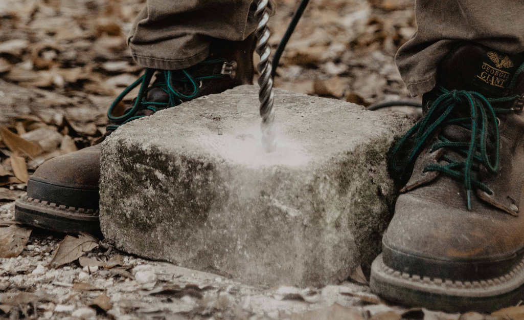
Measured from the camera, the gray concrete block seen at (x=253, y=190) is 60 centimeters away.
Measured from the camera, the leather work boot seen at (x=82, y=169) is 70 centimeters away.
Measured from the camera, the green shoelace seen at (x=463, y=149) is 64 centimeters away.
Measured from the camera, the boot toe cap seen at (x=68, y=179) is 69 centimeters away.
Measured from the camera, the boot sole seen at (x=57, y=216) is 69 centimeters away.
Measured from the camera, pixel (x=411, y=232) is 59 centimeters away.
